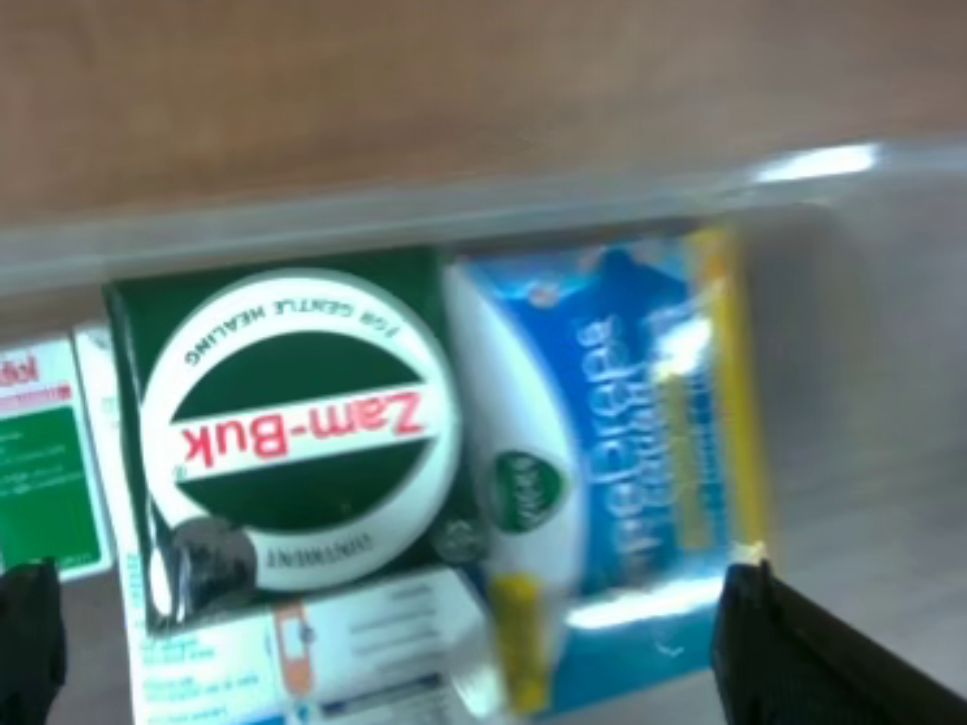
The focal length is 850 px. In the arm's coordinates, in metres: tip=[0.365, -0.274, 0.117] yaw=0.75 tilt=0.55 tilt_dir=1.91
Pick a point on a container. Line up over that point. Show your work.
Container: at (926, 333)
Where the gripper would land: (303, 498)
Error right in the picture ≈ 0.212 m
Error up in the picture ≈ 0.036 m
Picture right, in the arm's axes = (cos(yaw), sin(yaw)) = (cos(0.75), sin(0.75)) = (0.732, 0.682)
Picture up, in the arm's axes = (-sin(yaw), cos(yaw)) = (-0.682, 0.732)
Move = error right · picture right + error up · picture up = 0.212 · (0.732, 0.682) + 0.036 · (-0.682, 0.732) = (0.131, 0.171) m
Target = tip + move = (0.365, -0.274) + (0.131, 0.171) = (0.496, -0.103) m
Length of the move = √(0.131² + 0.171²) = 0.215 m
Lined up to begin with (within 0.02 m)? 0.215 ≥ 0.02, so no
